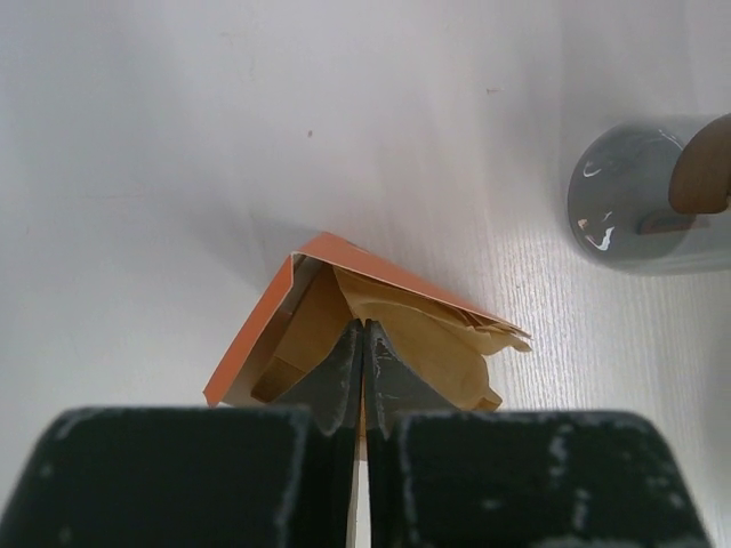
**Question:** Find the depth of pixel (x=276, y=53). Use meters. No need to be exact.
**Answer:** 0.24 m.

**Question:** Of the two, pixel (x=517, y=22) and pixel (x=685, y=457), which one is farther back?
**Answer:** Pixel (x=685, y=457).

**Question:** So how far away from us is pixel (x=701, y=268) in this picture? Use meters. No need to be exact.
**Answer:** 0.27 m.

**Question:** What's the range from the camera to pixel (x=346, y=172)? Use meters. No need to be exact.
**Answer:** 0.25 m.

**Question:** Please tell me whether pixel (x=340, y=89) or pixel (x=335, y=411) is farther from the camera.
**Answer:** Pixel (x=340, y=89).

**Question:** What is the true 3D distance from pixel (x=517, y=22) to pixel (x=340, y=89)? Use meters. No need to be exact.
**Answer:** 0.10 m.

